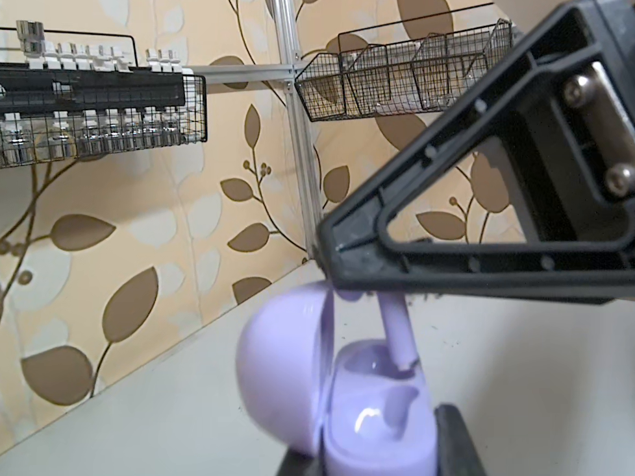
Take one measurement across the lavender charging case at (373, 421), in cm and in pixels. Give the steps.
True span: about 2.5 cm
Endpoints: (286, 445), (431, 406)
Span in the image = sqrt((431 - 286)^2 + (445 - 406)^2) = 150 px
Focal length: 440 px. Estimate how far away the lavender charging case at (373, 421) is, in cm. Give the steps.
Depth = focal length * true span / span in the image = 440 * 2.5 / 150 = 7.3 cm
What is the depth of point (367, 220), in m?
0.098
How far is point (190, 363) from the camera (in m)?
0.665
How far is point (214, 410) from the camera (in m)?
0.554
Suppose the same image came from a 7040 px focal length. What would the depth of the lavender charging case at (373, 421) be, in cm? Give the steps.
Depth = focal length * true span / span in the image = 7040 * 2.5 / 150 = 117.3 cm
